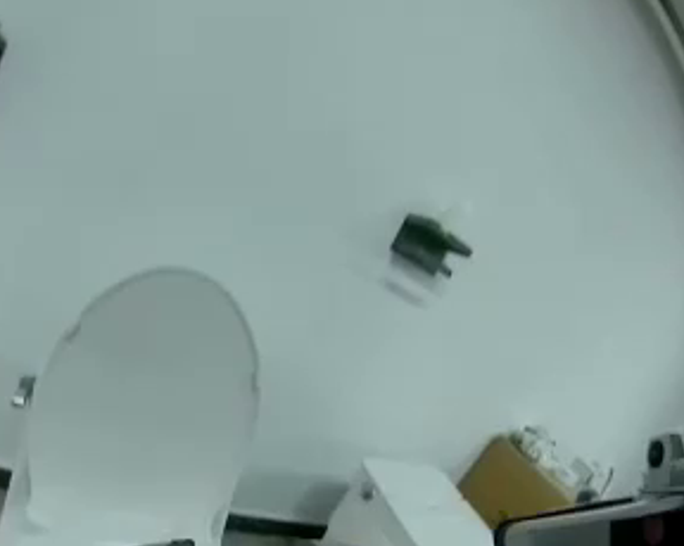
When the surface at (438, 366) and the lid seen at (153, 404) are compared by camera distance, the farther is the surface at (438, 366).
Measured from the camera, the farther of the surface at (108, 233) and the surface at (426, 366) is the surface at (426, 366).
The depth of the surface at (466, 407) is 49.2 inches.
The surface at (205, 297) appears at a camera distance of 19.7 inches.
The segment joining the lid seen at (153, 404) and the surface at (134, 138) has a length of 20.7 inches.
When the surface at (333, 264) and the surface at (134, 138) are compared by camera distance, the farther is the surface at (333, 264).
